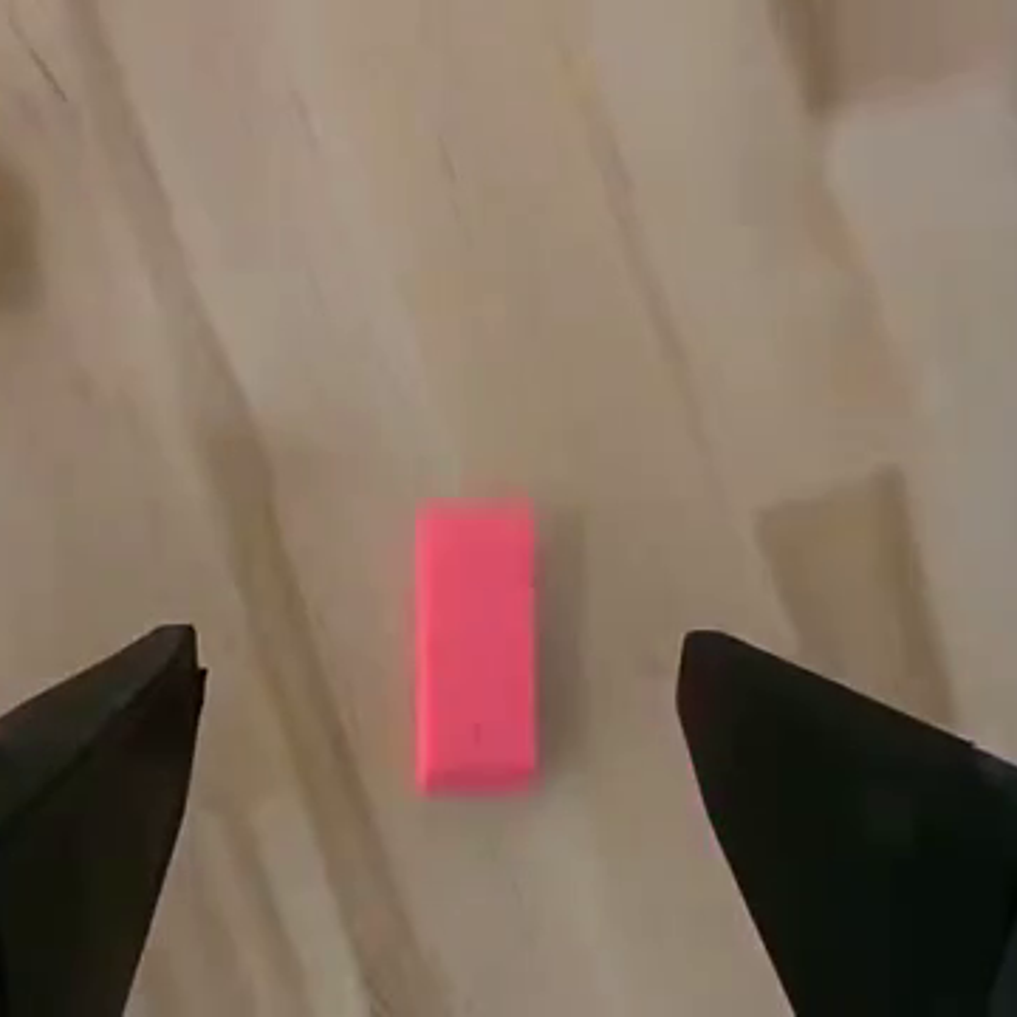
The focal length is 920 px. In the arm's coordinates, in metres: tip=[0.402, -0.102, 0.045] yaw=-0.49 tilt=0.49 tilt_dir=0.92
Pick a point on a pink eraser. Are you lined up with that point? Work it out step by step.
Pink eraser: pixel (476, 648)
Spot straight below the gripper: (409, 665)
Error right in the image ≈ 0.012 m
Error up in the image ≈ 0.003 m
Image right, in the arm's axes = (cos(yaw), sin(yaw)) = (cos(-0.49), sin(-0.49)) = (0.882, -0.471)
Image up, in the arm's axes = (-sin(yaw), cos(yaw)) = (0.471, 0.882)
Move = error right × image right + error up × image up = 0.012 × (0.882, -0.471) + 0.003 × (0.471, 0.882) = (0.012, -0.003) m
Target = tip + move = (0.402, -0.102) + (0.012, -0.003) = (0.414, -0.105) m
Length of the move = √(0.012² + (-0.003)²) = 0.012 m
Lined up (within 0.02 m)? 0.012 < 0.02, so yes
